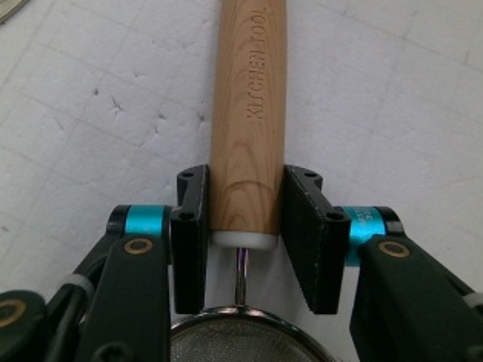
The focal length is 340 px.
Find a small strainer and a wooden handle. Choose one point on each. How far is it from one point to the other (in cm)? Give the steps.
Small strainer: at (234, 333), depth ≈ 8.9 cm
Wooden handle: at (246, 157), depth ≈ 8.7 cm
Difference in the image plane ≈ 4.7 cm
Depth difference = 8.9 − 8.7 = 0.2 cm
Distance = √(difference in the image plane² + depth difference²) = √(4.7² + 0.2²) = 4.7 cm
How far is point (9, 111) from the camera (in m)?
0.117
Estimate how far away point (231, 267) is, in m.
0.108
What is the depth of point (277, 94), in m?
0.093
